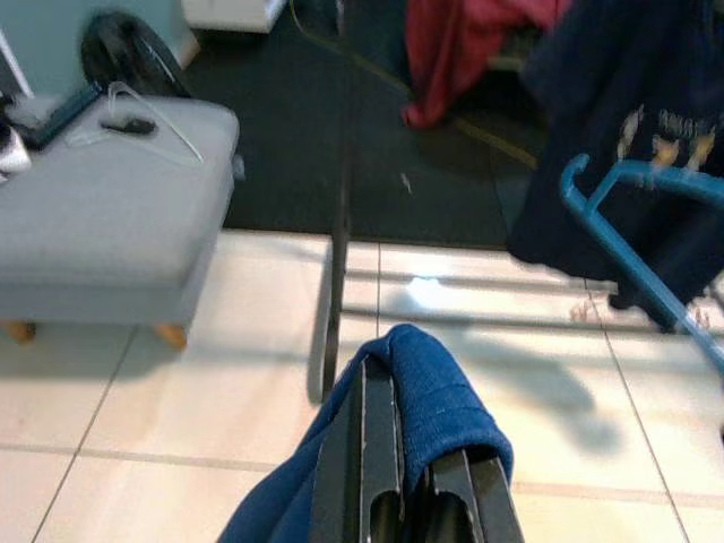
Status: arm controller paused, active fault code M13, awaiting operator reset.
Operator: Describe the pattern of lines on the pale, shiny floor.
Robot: Thin dark lines cross the floor and divide it into large tiles.
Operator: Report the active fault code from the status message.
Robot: The active fault code is M13.
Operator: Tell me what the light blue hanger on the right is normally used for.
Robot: It is normally used for hanging up clothes.
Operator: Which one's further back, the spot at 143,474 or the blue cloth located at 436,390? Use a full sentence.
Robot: Comparing the spot at 143,474 with the blue cloth located at 436,390, the object at greater depth is the spot at 143,474.
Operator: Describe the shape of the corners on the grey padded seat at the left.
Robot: Smooth and rounded
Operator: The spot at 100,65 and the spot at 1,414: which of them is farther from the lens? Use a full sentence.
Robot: Comparing how far the spot at 100,65 and the spot at 1,414 are from the camera, the farther is the spot at 100,65.
